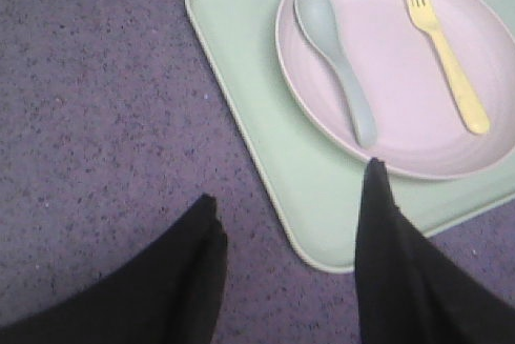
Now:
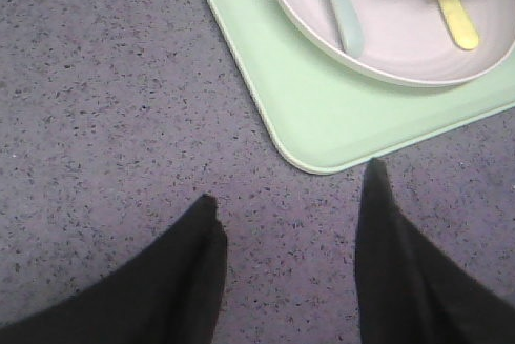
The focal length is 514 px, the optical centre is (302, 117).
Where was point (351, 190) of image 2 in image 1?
hidden
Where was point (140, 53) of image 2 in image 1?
[160, 153]
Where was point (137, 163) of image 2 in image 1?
hidden
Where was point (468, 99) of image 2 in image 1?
[480, 185]
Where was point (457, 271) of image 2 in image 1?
on the gripper
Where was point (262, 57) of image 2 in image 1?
[278, 151]
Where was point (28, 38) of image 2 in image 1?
[53, 144]
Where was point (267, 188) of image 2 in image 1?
[285, 292]
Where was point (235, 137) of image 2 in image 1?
[253, 237]
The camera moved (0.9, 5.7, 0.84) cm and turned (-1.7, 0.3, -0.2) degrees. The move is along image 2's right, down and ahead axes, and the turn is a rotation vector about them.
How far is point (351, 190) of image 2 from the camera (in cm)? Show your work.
In image 1: hidden, so can't triangulate
Depth by eye ≈ 34.2 cm
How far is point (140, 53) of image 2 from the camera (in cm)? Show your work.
In image 1: (160, 153)
Lens distortion: small
With the camera's turn undone = (160, 153) rotated by (1.7, -0.3, 0.2) degrees = (157, 137)
Shift in y = 137 - 53 = 84 px
Pixels from centre = 137 - 117 = 20 px
Depth = (focal length · move down - pixels from centre · move ahead) / shift = (514 · 5.7 - 20 · 0.84) / 84 = (2929.8 - 16.8) / 84 = 2913 / 84 = 34.7 cm
